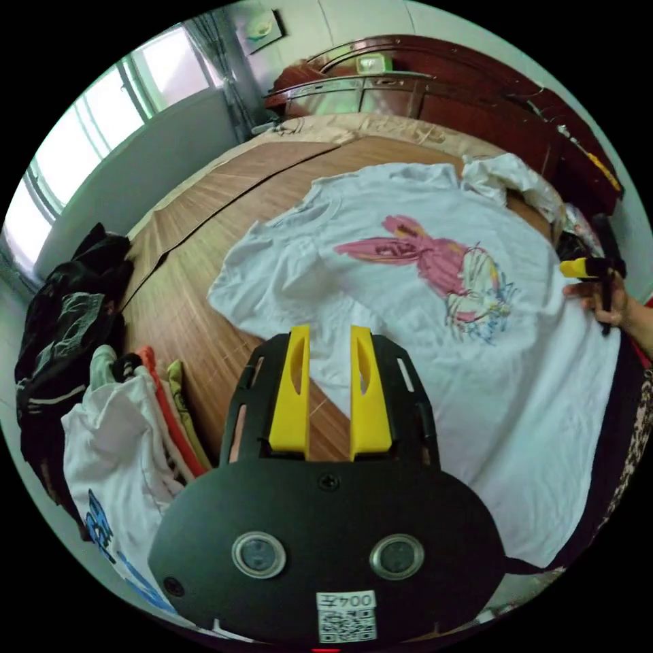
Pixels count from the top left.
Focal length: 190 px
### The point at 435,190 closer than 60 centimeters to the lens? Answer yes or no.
Yes.

